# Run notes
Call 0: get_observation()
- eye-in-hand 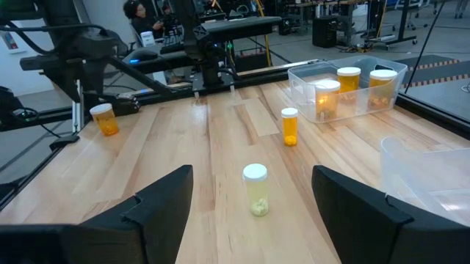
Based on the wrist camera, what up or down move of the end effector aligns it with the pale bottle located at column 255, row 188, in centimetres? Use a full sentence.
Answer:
In the gripper's frame, the pale bottle located at column 255, row 188's up/down displacement from the approach line is 10.0 cm down.
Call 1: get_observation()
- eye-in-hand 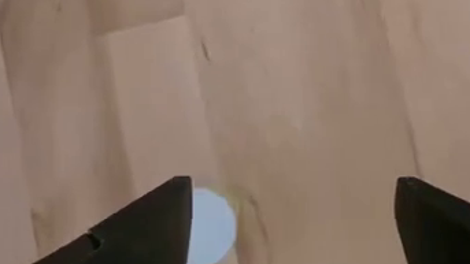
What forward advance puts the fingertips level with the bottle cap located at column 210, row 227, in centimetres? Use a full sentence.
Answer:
The forward distance from the fingertips along the gripper's pointing direction to the bottle cap located at column 210, row 227 is 3.3 cm.
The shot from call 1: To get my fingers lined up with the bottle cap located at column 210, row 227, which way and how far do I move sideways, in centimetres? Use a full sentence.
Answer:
Taken left-right from the claw, the bottle cap located at column 210, row 227 is located 2.6 cm left.
